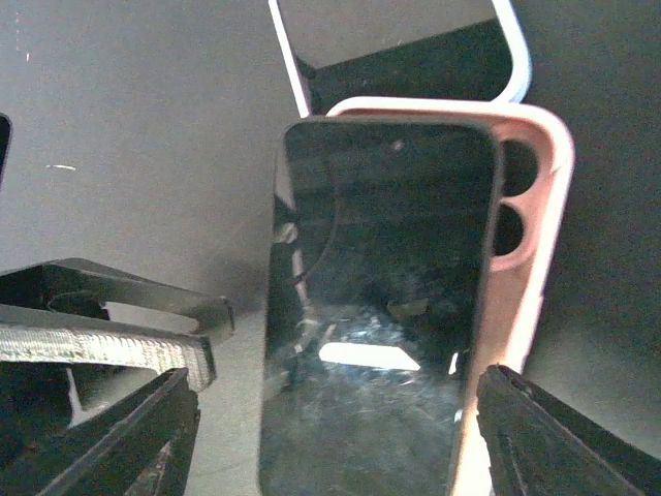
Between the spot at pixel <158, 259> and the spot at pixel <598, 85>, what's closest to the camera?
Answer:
the spot at pixel <598, 85>
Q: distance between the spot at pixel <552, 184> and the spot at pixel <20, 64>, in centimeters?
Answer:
about 38.5 cm
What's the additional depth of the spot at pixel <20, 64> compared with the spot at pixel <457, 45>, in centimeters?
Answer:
about 18.1 cm
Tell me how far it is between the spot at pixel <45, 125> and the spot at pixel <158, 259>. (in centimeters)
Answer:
about 16.3 cm
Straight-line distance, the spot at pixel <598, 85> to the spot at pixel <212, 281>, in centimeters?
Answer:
about 17.0 cm
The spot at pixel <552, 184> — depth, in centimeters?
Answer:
about 11.0 cm
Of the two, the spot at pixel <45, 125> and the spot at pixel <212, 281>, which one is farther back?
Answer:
the spot at pixel <45, 125>
